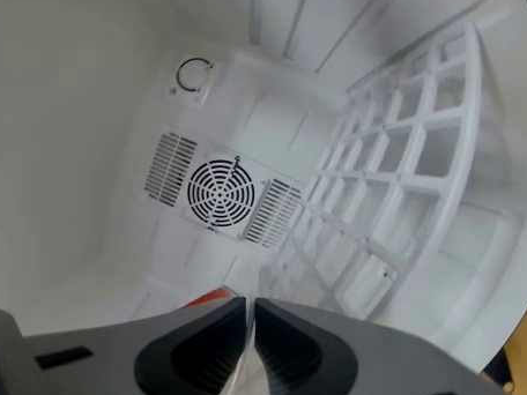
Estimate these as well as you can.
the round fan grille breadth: 8.1cm
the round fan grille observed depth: 19.9cm
